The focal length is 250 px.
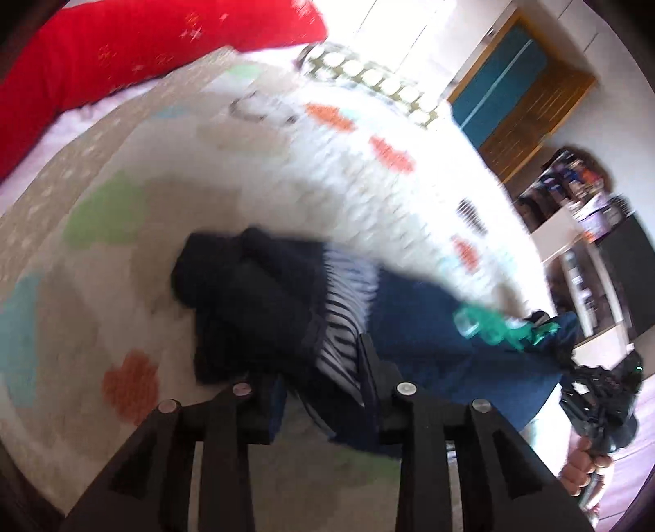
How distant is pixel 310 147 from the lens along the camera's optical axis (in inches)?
11.40

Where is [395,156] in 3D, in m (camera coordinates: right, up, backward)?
(0.115, 0.195, -0.369)

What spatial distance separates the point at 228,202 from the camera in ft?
0.656

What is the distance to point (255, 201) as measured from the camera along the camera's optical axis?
0.211 metres

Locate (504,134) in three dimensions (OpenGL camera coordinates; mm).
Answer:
(2087, 1646, -2032)

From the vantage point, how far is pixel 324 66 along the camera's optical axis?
1.489 feet

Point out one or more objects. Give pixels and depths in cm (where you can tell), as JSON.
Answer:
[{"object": "green spotted bolster", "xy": [369, 77], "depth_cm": 46.8}, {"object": "red pillow", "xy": [123, 49]}, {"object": "teal door", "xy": [516, 94]}, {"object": "quilted bed", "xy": [204, 164], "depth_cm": 21.0}]

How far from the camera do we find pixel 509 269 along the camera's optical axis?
13.72 inches

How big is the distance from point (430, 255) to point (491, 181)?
51.9cm

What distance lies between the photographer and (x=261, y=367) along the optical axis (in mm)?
120

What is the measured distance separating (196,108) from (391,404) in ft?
1.258

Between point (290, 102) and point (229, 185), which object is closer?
point (229, 185)

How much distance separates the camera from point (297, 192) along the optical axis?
23.8 cm

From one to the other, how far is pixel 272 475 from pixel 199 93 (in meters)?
0.472

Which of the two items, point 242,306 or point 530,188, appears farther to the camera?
point 530,188

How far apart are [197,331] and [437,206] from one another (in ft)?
1.143

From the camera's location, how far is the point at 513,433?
1.90 inches

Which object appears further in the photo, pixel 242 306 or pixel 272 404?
pixel 242 306
